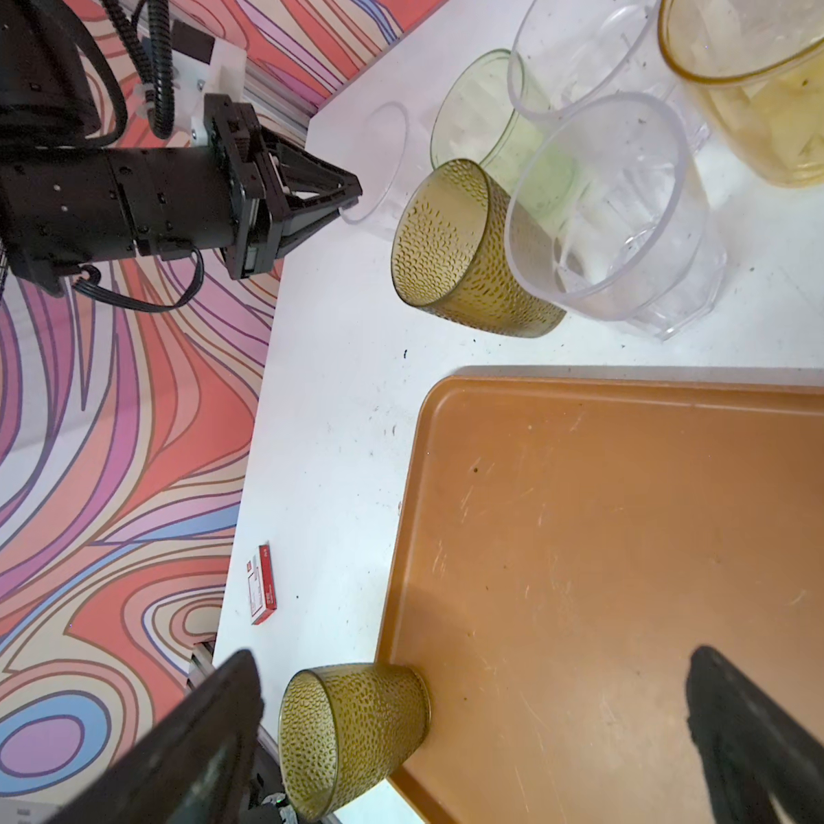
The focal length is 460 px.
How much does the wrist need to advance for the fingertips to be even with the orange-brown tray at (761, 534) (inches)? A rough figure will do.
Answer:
Around 4 inches
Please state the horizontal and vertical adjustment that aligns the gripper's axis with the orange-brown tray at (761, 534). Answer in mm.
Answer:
132 millimetres right, 49 millimetres down
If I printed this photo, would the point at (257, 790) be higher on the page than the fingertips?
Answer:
No
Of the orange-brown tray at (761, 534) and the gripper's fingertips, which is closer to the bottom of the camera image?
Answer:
The gripper's fingertips
